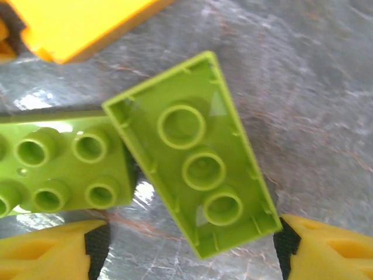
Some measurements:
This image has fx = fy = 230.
> Looking at this photo, what's the depth of the point at x=109, y=73?
A: 0.071 meters
B: 0.146 meters
A
> what is distance of the desk seen at x=316, y=87 to the camera
A: 0.160 meters
B: 0.075 meters
C: 0.036 meters
B
> Please determine how far apart the point at x=333, y=24 and the desk seen at x=316, y=87 are.
0.019 meters
> What's the z-distance of the point at x=108, y=246 from the camera?
A: 0.095 meters
B: 0.051 meters
A
> So how far is the point at x=285, y=220 from the point at x=108, y=246?
A: 0.132 meters
B: 0.071 meters
B
> What's the camera's distance to the point at x=157, y=236?
A: 0.021 meters
B: 0.203 meters
C: 0.045 meters
D: 0.095 meters
D
> I'd like to know the distance between the point at x=79, y=191 and the point at x=236, y=223.
A: 0.055 meters
B: 0.029 meters
C: 0.008 meters
D: 0.015 meters
A
